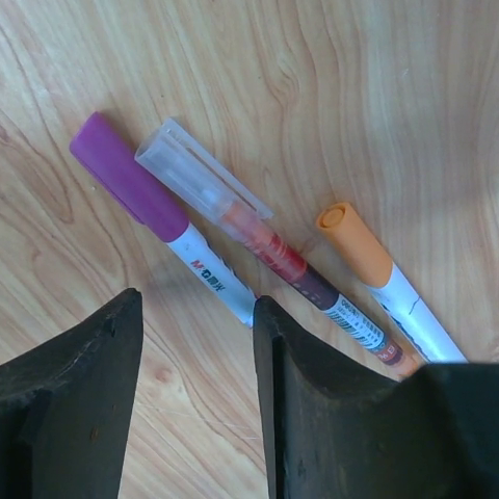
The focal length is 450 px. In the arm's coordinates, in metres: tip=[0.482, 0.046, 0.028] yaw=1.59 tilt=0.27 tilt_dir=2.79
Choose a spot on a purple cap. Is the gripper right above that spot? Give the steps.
Purple cap: at (100, 150)
Going straight down, the gripper lands at: (194, 282)
Error right in the image ~ -0.023 m
Error up in the image ~ 0.054 m
Image right, in the arm's axes = (cos(yaw), sin(yaw)) = (cos(1.59), sin(1.59)) = (-0.019, 1.000)
Image up, in the arm's axes = (-sin(yaw), cos(yaw)) = (-1.000, -0.019)
Move = error right * image right + error up * image up = -0.023 * (-0.019, 1.000) + 0.054 * (-1.000, -0.019) = (-0.054, -0.024) m
Target = tip + move = (0.482, 0.046) + (-0.054, -0.024) = (0.428, 0.022) m
Length of the move = sqrt((-0.054)**2 + (-0.024)**2) = 0.059 m
Lined up (within 0.02 m)? 0.059 >= 0.02, so no
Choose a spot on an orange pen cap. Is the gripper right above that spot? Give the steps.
Orange pen cap: at (342, 228)
Going straight down, the gripper lands at: (194, 282)
Error right in the image ~ 0.046 m
Error up in the image ~ 0.026 m
Image right, in the arm's axes = (cos(yaw), sin(yaw)) = (cos(1.59), sin(1.59)) = (-0.019, 1.000)
Image up, in the arm's axes = (-sin(yaw), cos(yaw)) = (-1.000, -0.019)
Move = error right * image right + error up * image up = 0.046 * (-0.019, 1.000) + 0.026 * (-1.000, -0.019) = (-0.027, 0.046) m
Target = tip + move = (0.482, 0.046) + (-0.027, 0.046) = (0.455, 0.092) m
Length of the move = sqrt((-0.027)**2 + 0.046**2) = 0.053 m
Lined up (within 0.02 m)? 0.053 >= 0.02, so no
